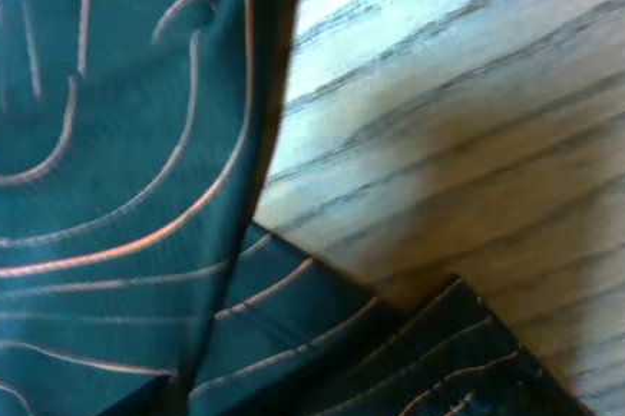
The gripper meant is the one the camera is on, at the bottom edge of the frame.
right shift needed to reach the fabric at (86, 279)? Write 1 for yes and 0 for no.

0

Up or down, going by the wrist camera, to point the end effector at the fabric at (86, 279)?

up

how far in front of the tool tip is the fabric at (86, 279), along the approach
Answer in inches.

0.5

